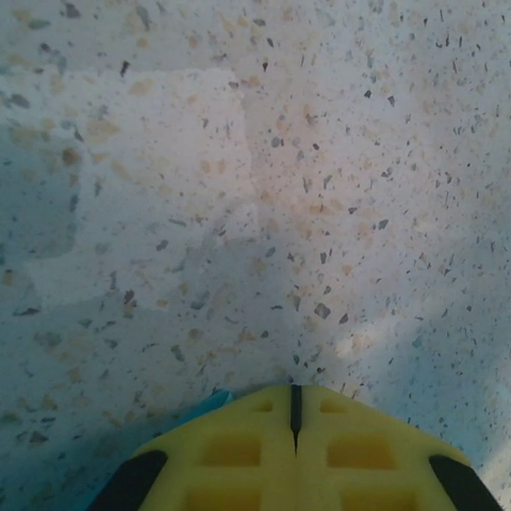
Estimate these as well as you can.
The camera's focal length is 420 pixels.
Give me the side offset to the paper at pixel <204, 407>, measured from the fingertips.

18 mm to the left

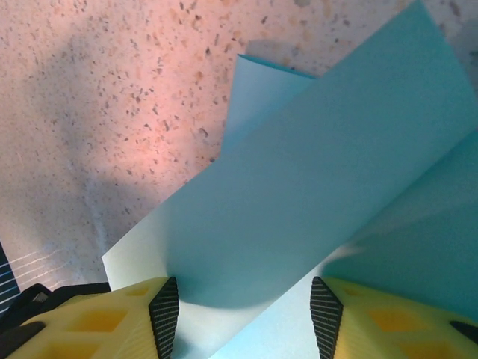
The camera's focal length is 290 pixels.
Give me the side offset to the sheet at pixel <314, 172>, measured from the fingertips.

16 mm to the right

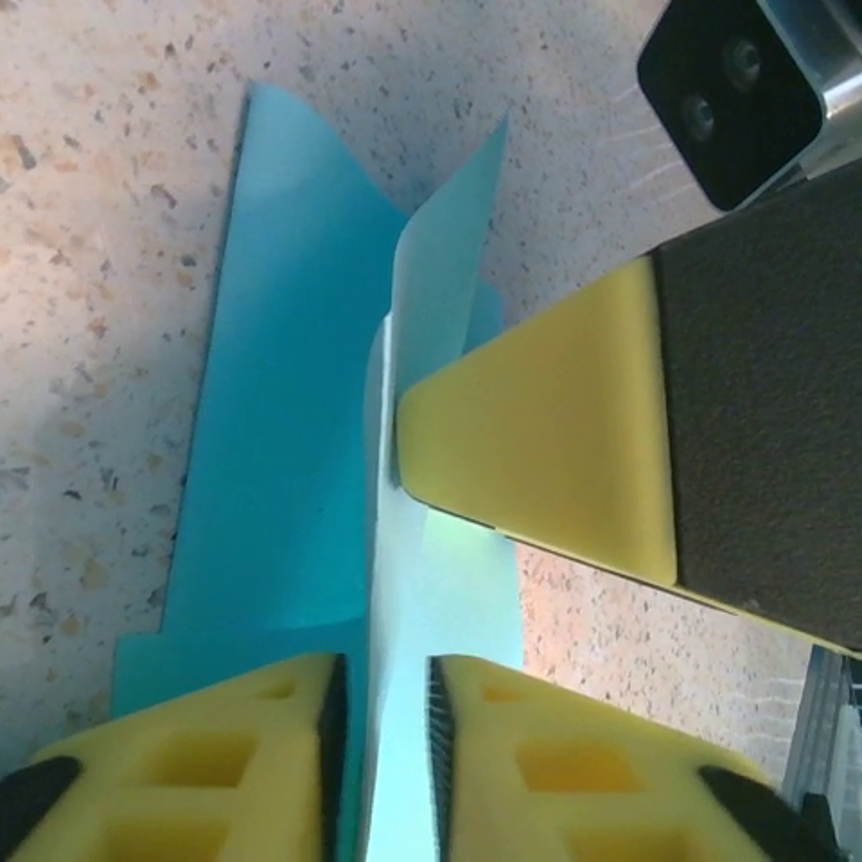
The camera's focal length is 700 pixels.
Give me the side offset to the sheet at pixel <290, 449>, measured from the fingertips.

18 mm to the left

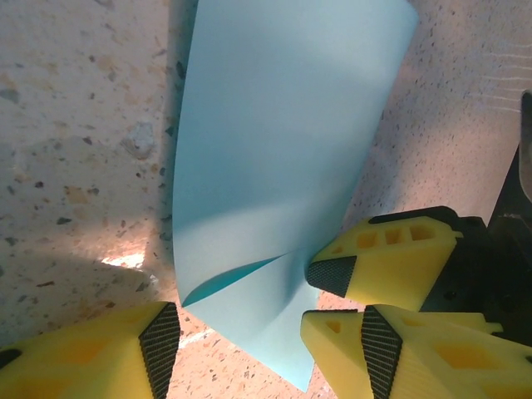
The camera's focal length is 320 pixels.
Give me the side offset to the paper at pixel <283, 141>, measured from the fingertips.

4 mm to the right

